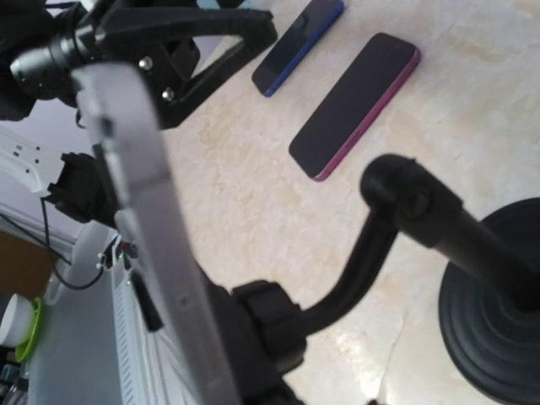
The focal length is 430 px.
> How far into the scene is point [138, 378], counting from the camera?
462 mm
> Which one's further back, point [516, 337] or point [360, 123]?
Point [360, 123]
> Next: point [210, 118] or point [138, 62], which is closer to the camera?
Point [138, 62]
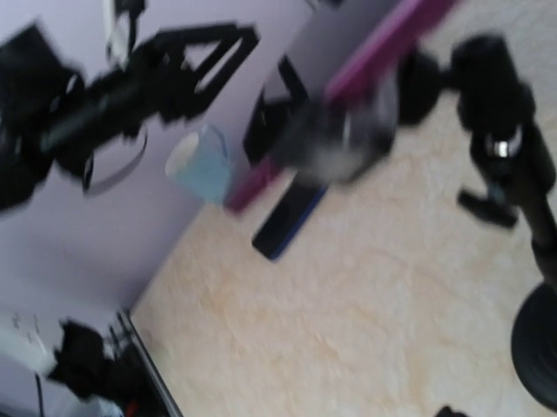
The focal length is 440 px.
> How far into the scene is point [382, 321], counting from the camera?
410 mm
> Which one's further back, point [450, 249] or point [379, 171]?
Point [379, 171]
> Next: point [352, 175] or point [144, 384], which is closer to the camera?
Point [352, 175]
